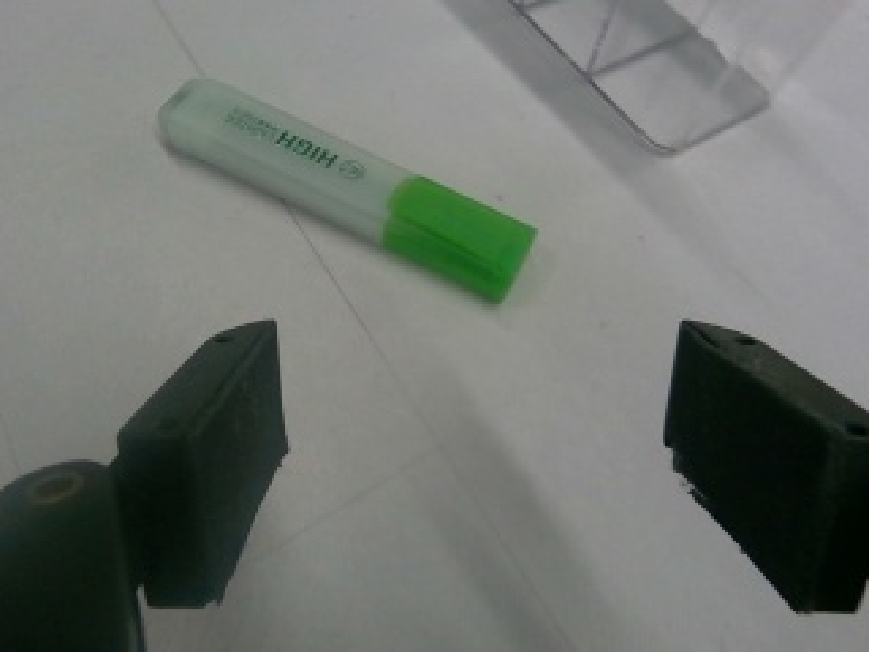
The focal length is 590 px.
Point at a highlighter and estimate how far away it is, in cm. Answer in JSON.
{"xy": [343, 186], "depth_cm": 17.2}
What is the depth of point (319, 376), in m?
0.160
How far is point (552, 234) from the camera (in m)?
0.186
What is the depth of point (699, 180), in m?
0.200
